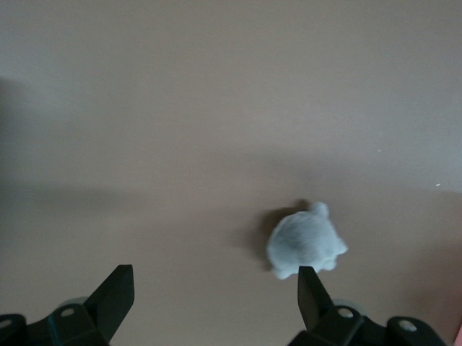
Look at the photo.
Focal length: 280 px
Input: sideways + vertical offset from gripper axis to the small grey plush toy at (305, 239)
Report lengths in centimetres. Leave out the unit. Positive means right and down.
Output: [+9.8, +3.0]
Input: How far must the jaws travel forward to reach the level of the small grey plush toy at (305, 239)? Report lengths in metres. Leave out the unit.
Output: 0.172
